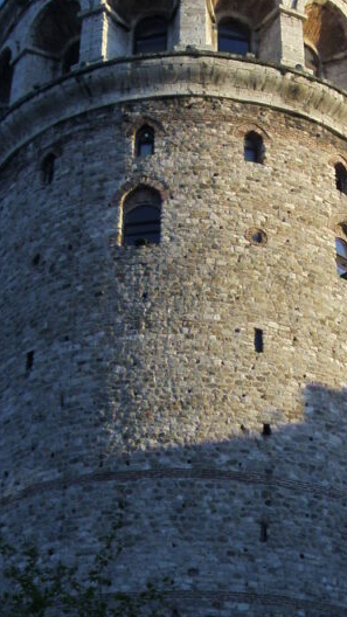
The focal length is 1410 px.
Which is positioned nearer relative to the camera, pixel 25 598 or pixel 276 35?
pixel 25 598

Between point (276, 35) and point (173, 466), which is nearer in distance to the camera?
point (173, 466)

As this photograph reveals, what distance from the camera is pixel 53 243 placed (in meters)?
26.0

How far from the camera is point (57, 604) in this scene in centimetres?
2146

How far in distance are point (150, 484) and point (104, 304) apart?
3.60 metres

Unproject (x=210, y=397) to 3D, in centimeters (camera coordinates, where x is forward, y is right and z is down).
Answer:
(2319, 62, 147)

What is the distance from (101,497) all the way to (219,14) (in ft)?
38.1

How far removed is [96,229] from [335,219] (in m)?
4.60

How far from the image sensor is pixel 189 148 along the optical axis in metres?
26.1

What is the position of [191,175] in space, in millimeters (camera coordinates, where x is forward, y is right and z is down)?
(25729, 321, -2429)

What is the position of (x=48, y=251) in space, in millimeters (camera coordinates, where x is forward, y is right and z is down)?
(25938, -2300, -1044)

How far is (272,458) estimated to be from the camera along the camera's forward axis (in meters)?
22.9

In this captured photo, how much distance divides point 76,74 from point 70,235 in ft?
12.2

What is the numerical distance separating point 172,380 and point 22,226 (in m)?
5.36

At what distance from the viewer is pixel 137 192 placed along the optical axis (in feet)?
84.9

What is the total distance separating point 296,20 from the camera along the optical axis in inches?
1133

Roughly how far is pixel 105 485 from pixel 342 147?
915 centimetres

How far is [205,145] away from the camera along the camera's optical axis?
26.1 metres

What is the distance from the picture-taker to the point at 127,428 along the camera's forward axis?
2303 cm

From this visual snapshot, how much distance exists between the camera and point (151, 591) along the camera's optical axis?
1864cm

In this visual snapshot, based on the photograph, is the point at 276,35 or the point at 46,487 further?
the point at 276,35
